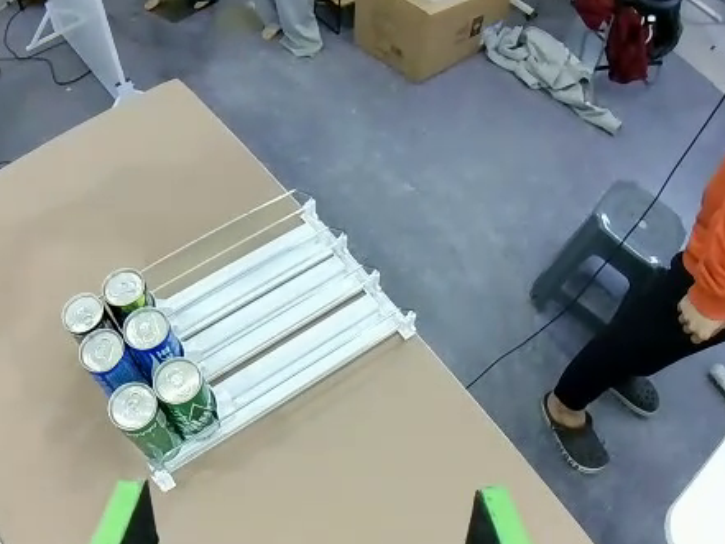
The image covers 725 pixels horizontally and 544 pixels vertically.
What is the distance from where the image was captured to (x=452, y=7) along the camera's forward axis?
215.2 centimetres

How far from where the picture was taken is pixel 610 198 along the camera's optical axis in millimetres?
1588

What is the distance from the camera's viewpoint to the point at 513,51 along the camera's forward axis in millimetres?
2478

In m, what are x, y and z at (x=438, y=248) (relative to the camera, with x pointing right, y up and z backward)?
(0.252, 0.078, -1.959)

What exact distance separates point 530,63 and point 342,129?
3.036ft

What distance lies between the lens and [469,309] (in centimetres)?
184.4

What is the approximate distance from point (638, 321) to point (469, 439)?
650 millimetres

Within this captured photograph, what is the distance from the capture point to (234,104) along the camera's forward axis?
7.449 feet

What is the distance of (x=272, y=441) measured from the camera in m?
0.68

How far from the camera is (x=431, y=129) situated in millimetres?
2264

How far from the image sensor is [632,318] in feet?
3.89

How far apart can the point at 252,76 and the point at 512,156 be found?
1.10 m

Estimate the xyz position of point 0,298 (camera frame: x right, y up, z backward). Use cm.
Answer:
(-53.6, -2.9, -76.4)

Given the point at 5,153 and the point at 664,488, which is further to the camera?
the point at 5,153

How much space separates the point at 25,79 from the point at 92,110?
1.686 feet

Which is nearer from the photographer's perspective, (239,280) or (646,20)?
(239,280)

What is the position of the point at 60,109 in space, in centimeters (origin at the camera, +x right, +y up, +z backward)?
(-125.9, 72.3, -222.0)

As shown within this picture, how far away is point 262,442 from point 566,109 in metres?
2.21

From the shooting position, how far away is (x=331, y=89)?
2.34 metres

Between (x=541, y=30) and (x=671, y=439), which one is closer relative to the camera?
(x=671, y=439)

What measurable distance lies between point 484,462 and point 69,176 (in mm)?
778

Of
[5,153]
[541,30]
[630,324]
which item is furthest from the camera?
[541,30]

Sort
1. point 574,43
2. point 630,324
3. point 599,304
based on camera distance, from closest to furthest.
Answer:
point 630,324 < point 599,304 < point 574,43
